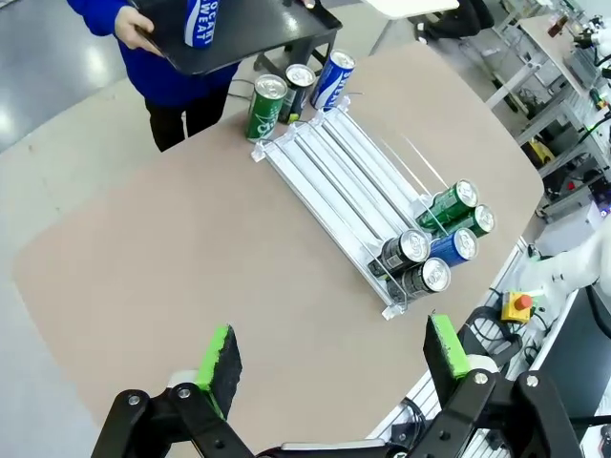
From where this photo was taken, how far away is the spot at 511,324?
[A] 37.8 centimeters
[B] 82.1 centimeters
B
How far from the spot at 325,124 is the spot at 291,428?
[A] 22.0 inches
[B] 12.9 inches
A
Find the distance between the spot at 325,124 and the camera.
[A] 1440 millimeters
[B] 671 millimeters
B
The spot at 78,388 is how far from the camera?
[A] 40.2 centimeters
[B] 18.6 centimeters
A
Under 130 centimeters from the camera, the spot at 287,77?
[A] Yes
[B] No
A
